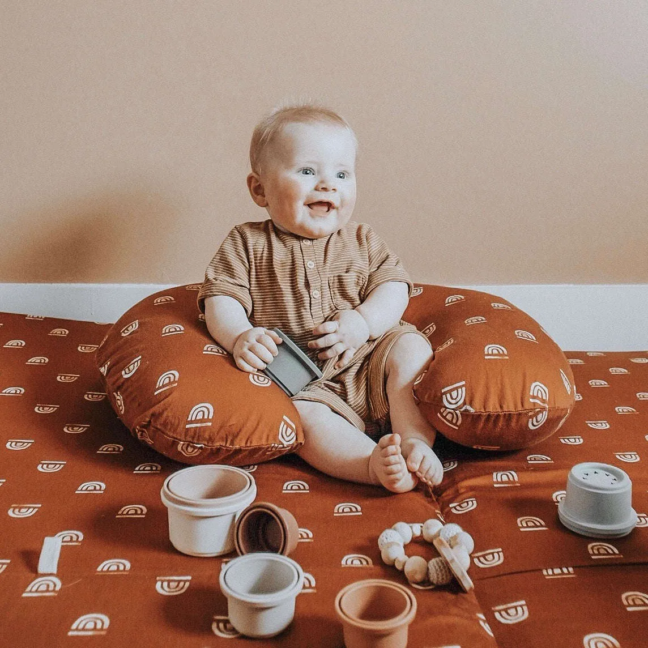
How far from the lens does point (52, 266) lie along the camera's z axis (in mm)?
1879

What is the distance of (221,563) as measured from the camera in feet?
2.96

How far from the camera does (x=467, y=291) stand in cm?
153

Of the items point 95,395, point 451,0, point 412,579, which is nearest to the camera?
point 412,579

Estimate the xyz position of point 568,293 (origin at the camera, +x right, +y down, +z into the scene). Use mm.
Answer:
(651, -82, 1959)

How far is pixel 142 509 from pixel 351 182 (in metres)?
0.67

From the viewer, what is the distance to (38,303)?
190cm

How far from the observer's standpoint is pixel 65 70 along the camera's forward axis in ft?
5.71

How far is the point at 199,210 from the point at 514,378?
97cm

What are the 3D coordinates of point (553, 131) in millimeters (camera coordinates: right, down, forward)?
(567, -476, 1820)

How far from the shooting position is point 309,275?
134cm

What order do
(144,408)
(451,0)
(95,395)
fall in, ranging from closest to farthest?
(144,408), (95,395), (451,0)

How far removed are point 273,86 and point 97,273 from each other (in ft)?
2.11

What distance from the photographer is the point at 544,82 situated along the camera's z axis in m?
1.79

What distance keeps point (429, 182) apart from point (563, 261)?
1.40ft

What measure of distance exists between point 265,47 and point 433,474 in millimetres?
1119

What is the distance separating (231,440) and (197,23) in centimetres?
108

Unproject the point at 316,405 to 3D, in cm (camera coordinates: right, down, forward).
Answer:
(-1, 14, 125)

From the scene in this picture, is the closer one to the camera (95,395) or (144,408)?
(144,408)

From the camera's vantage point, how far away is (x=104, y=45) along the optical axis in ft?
5.66

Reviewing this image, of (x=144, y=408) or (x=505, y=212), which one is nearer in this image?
(x=144, y=408)

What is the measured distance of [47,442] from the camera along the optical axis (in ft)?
4.05

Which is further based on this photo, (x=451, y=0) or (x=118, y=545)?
(x=451, y=0)
